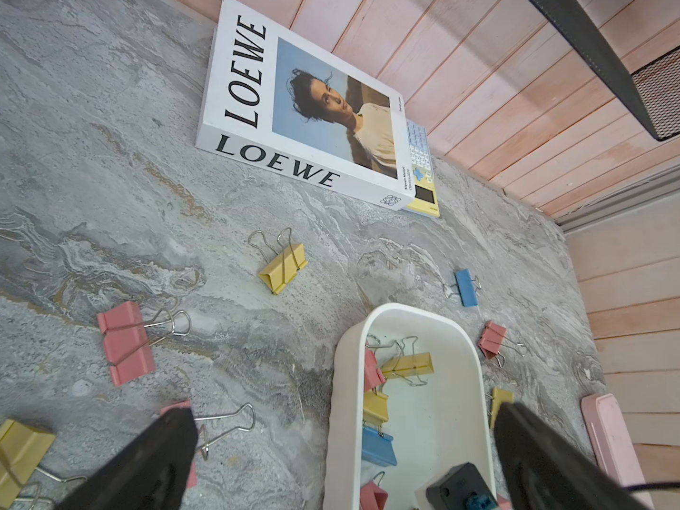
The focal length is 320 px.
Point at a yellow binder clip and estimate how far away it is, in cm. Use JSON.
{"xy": [281, 268], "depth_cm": 31.1}
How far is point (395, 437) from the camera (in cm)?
33.0
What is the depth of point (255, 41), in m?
0.358
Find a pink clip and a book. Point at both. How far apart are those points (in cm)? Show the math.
Pink clip: at (373, 379), depth: about 31.4 cm
Book: at (300, 115), depth: about 35.9 cm
Offset across the image: about 26.9 cm
Depth offset = 35.9 - 31.4 = 4.5 cm
Straight-line distance = sqrt(offset across the image^2 + depth offset^2) = sqrt(26.9^2 + 4.5^2) = 27.3 cm
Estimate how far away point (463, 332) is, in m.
0.347
